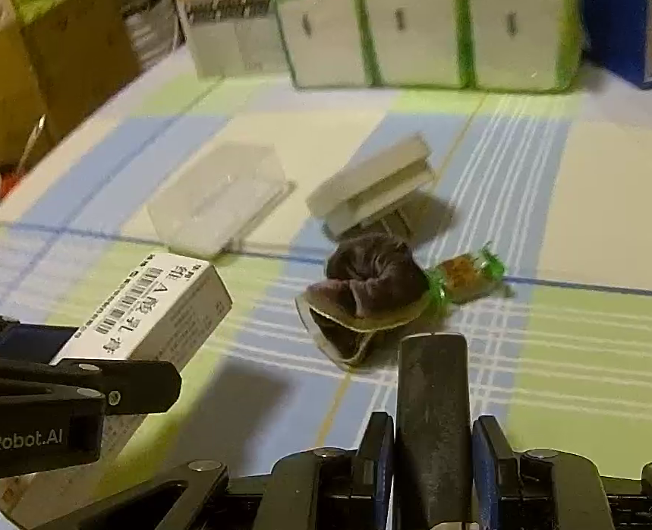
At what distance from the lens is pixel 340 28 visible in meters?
0.46

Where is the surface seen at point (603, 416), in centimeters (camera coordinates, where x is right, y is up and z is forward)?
(11.4, -6.4, 21.1)

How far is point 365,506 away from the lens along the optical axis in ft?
0.29

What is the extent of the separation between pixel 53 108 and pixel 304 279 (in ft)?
3.45

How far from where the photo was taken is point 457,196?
34.7 centimetres

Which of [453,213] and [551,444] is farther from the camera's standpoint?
[453,213]

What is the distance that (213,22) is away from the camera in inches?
21.30

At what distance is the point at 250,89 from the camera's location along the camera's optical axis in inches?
21.39

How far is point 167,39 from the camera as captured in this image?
1.49 m

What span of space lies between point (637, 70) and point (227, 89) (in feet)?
1.27

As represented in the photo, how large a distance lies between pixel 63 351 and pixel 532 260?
9.17 inches

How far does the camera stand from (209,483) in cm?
8.6

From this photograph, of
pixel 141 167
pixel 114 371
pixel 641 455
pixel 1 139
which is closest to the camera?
pixel 114 371

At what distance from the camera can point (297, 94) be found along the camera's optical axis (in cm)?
51.0

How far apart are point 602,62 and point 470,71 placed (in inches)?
5.02

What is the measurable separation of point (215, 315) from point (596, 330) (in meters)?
0.17

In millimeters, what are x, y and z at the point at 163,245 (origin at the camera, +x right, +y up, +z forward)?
(-113, 14, 382)

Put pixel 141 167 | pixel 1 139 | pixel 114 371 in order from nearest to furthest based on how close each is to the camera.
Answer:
1. pixel 114 371
2. pixel 141 167
3. pixel 1 139

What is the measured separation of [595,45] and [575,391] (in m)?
0.36

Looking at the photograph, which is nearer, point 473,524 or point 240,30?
point 473,524

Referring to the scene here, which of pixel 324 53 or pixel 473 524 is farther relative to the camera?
pixel 324 53

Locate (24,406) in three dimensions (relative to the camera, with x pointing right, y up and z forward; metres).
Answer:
(-0.071, -0.031, 0.115)

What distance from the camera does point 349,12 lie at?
17.46 inches
